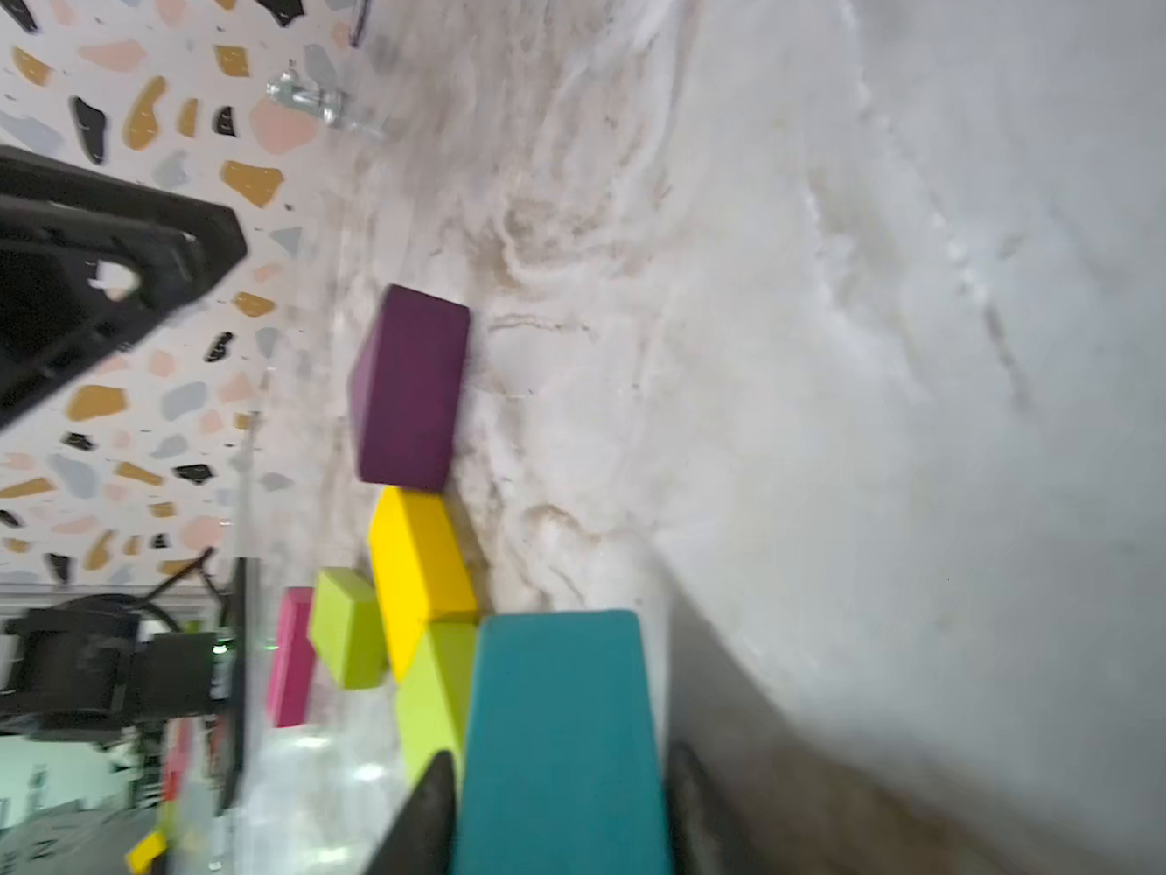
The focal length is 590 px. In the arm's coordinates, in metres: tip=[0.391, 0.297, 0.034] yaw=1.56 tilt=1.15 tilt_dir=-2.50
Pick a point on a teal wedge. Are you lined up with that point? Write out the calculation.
Teal wedge: pixel (560, 677)
Where the gripper would land if it went straight down: (567, 780)
Error right in the image ≈ 0.005 m
Error up in the image ≈ 0.015 m
Image right, in the arm's axes = (cos(yaw), sin(yaw)) = (cos(1.56), sin(1.56)) = (0.011, 1.000)
Image up, in the arm's axes = (-sin(yaw), cos(yaw)) = (-1.000, 0.011)
Move = error right · image right + error up · image up = 0.005 · (0.011, 1.000) + 0.015 · (-1.000, 0.011) = (-0.015, 0.005) m
New position = tip + move = (0.391, 0.297) + (-0.015, 0.005) = (0.376, 0.302) m
Distance to move = √((-0.015)² + 0.005²) = 0.016 m
Lined up (within 0.02 m)? 0.016 < 0.02, so yes
